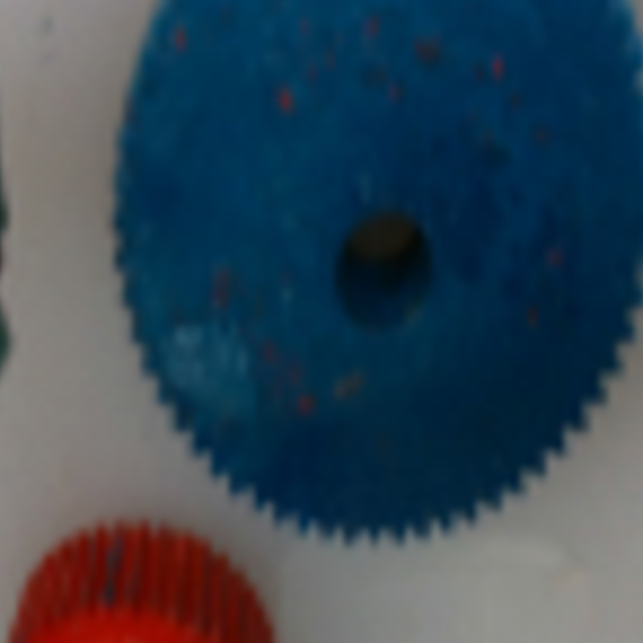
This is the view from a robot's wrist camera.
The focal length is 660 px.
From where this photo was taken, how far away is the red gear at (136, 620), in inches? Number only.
11.0

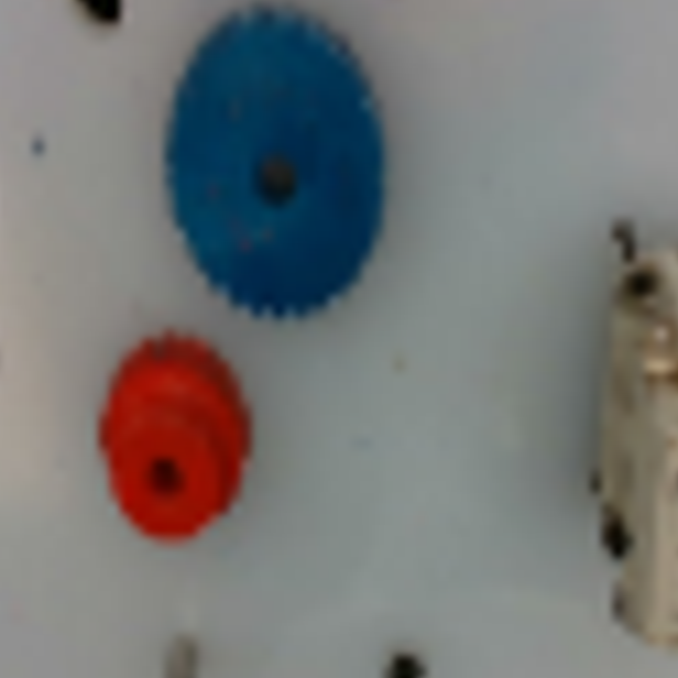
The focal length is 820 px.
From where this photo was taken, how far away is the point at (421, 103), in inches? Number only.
10.5

